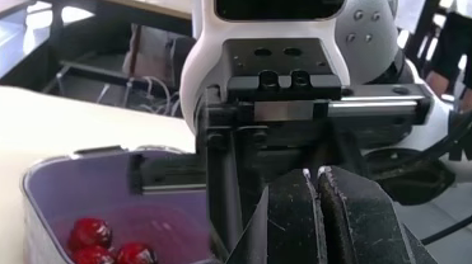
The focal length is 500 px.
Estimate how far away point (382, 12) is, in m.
0.251
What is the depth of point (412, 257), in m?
0.066
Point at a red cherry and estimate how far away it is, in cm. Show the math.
Pixel: (135, 255)
Opposite edges: (117, 259), (157, 259)
Size in the image = 157 - 117 = 40 px
True size ≈ 2.8 cm
Distance = focal length * true size / size in the image = 500 * 2.8 / 40 = 35.0 cm
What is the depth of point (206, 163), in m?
0.153
